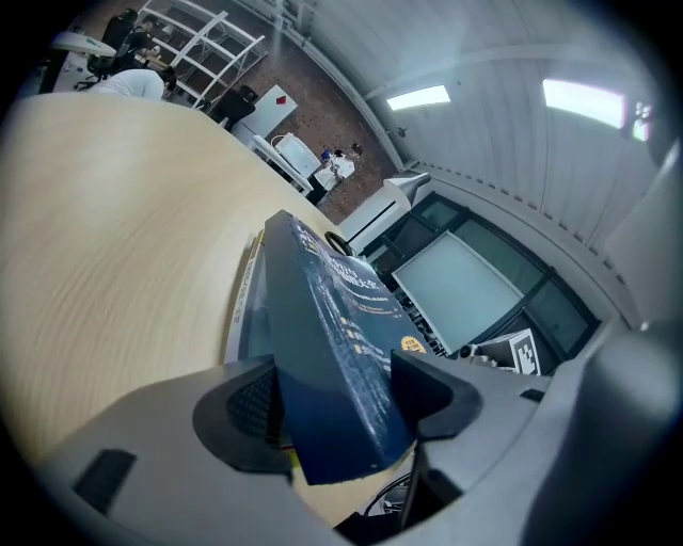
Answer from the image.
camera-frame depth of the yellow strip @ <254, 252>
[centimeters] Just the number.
19.3
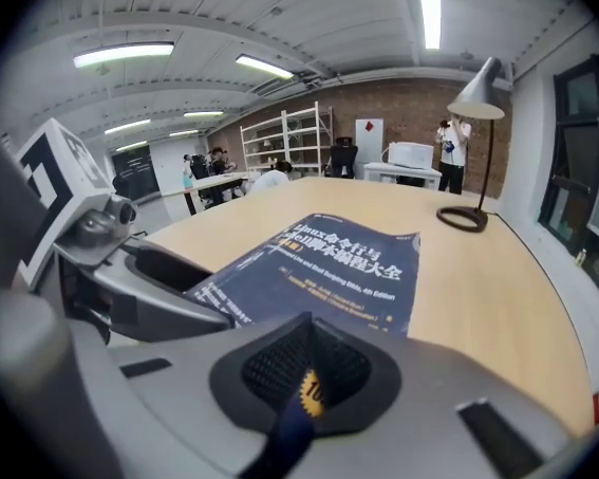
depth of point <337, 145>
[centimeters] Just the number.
237.5
